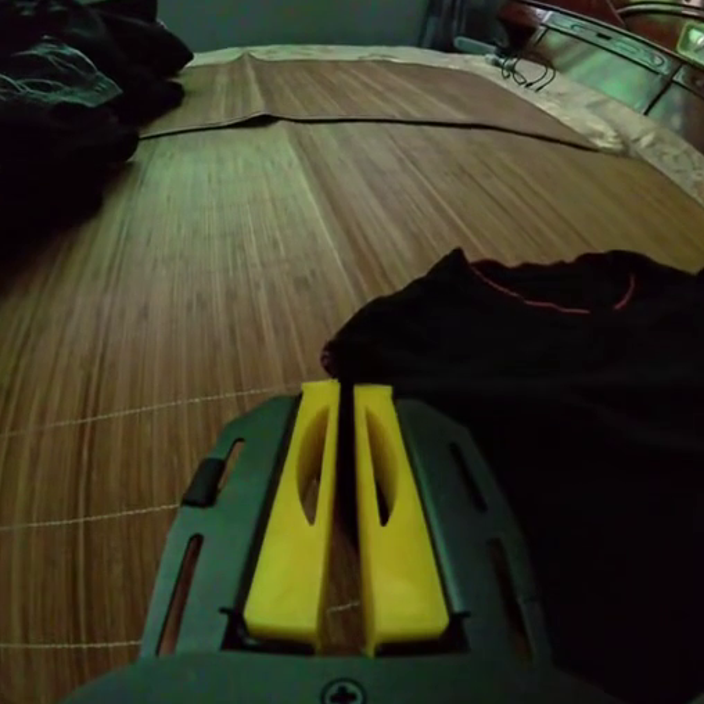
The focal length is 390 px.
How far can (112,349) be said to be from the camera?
0.755ft

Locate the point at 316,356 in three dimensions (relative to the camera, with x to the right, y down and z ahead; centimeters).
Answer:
(-2.2, 0.3, 24.3)

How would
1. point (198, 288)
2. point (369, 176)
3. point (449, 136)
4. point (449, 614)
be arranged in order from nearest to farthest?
point (449, 614) < point (198, 288) < point (369, 176) < point (449, 136)

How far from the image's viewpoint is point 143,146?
45.1cm

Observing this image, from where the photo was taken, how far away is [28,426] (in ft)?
0.61

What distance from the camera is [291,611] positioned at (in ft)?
0.19

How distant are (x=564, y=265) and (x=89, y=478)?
1.381 ft

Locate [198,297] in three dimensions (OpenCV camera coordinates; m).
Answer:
(-0.110, -0.041, 0.268)

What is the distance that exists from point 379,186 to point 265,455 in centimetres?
37.6

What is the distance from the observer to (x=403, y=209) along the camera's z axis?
375mm

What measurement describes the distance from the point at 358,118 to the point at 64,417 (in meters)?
0.56

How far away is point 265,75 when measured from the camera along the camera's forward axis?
2.385 ft

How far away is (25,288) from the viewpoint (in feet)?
0.86

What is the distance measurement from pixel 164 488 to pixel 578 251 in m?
0.43

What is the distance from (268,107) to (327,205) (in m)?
0.33

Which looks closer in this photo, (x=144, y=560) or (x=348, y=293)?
(x=144, y=560)

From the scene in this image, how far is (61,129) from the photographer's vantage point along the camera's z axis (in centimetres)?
30.0

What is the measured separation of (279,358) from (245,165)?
289 mm

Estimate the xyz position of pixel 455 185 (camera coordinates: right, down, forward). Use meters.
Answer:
(0.120, -0.196, 0.429)

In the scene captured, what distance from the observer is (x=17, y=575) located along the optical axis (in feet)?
0.42

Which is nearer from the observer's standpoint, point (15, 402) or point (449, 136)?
point (15, 402)

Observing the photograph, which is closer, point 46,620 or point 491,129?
point 46,620

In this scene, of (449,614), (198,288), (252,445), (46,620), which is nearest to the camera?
(449,614)
